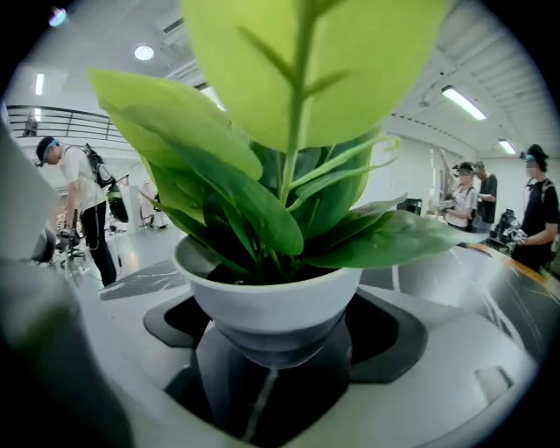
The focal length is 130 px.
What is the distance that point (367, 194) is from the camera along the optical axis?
2.47m
